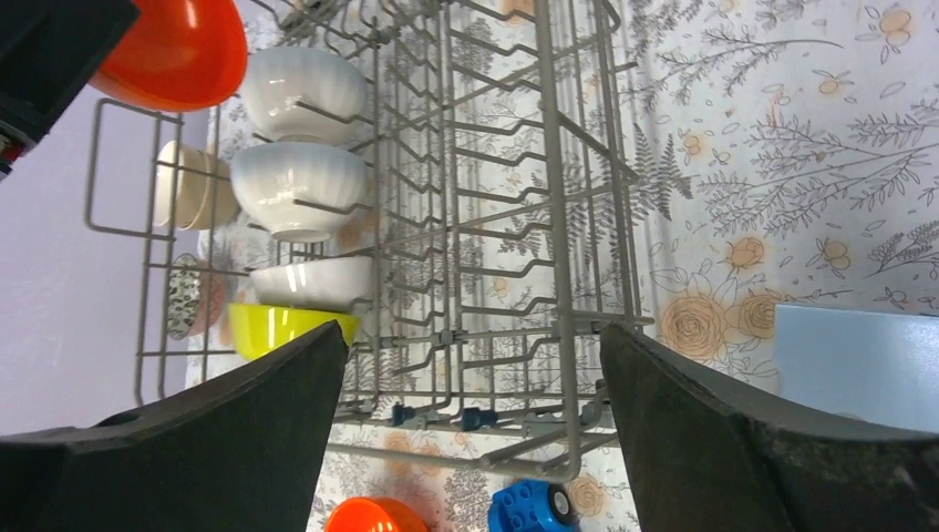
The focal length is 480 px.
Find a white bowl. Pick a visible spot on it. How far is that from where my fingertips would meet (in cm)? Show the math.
Where the fingertips would meet: at (471, 330), depth ≈ 14.9 cm
White bowl: at (285, 172), depth ≈ 38.7 cm
Ahead = object depth - fingertip depth = 38.7 - 14.9 = 23.8 cm
Right of the fingertips ≈ -15.2 cm
Down from the fingertips ≈ -9.9 cm
Straight-line distance = √(ahead² + right² + down²) = √(23.8² + (-15.2)² + (-9.9)²) = 29.9 cm
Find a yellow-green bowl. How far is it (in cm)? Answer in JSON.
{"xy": [265, 326], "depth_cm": 37.2}
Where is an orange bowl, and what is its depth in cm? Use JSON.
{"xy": [174, 67], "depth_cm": 25.3}
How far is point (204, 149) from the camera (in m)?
0.823
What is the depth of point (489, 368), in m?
0.399
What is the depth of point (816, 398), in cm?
22.5
